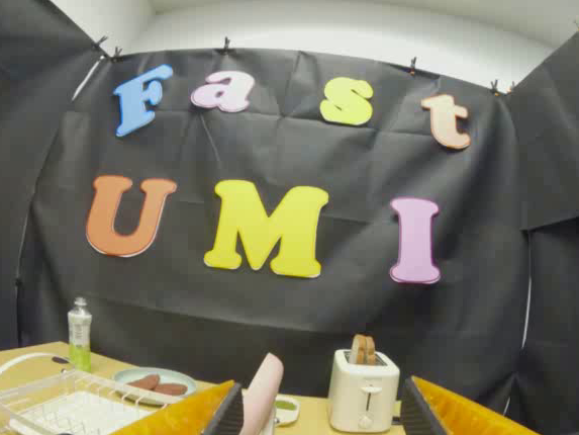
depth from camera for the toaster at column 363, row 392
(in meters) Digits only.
0.499
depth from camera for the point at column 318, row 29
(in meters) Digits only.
1.299
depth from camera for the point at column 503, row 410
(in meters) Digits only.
0.722
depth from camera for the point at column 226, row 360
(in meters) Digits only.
0.822
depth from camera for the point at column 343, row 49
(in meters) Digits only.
1.242
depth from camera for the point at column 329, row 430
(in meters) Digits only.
0.496
